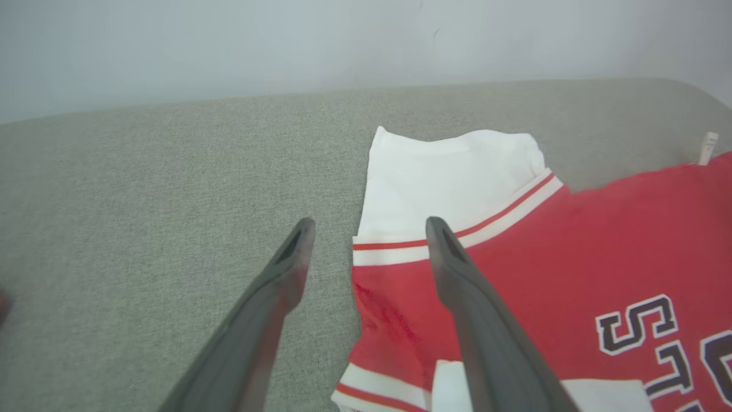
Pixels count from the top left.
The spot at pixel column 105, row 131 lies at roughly 23.6cm from the camera.
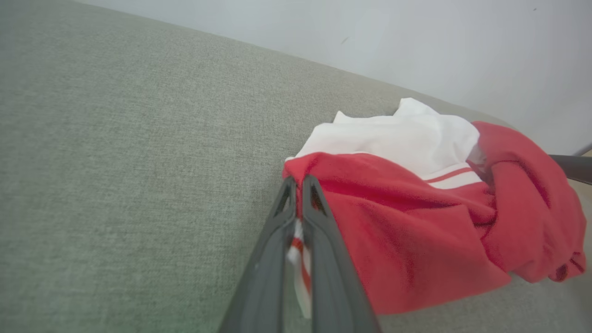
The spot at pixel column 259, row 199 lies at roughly 14.0cm from the camera.
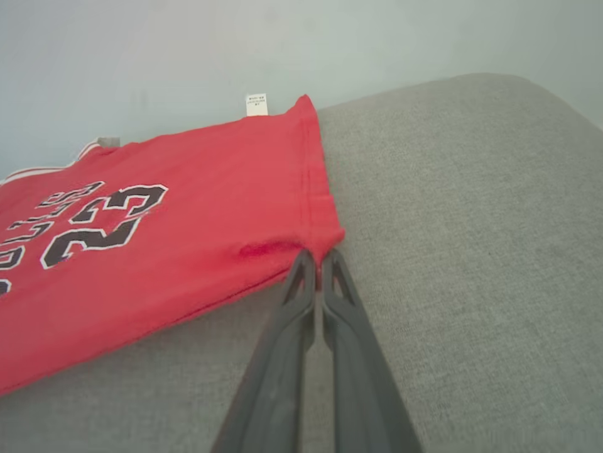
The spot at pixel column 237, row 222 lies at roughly 21.2cm from the camera.
